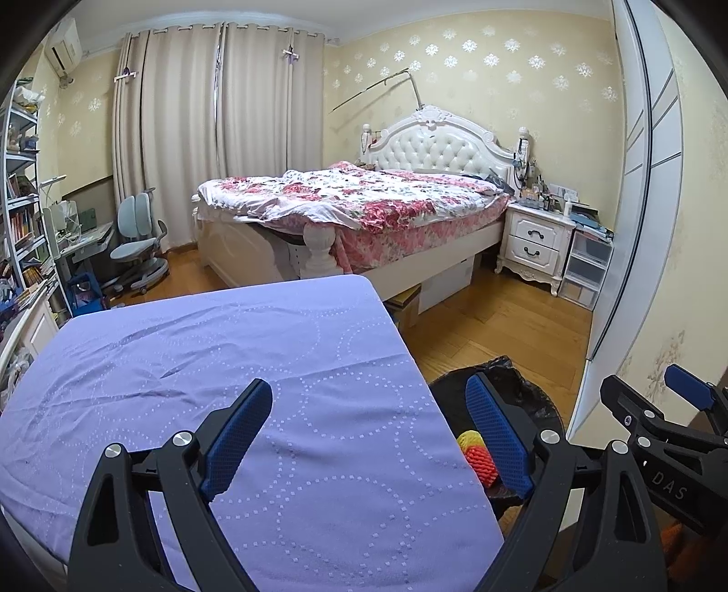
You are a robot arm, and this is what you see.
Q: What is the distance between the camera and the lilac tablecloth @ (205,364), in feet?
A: 1.0ft
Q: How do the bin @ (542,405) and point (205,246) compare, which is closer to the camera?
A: the bin @ (542,405)
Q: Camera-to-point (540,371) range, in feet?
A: 3.6ft
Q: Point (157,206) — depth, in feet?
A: 6.7ft
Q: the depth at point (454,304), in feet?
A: 5.2ft
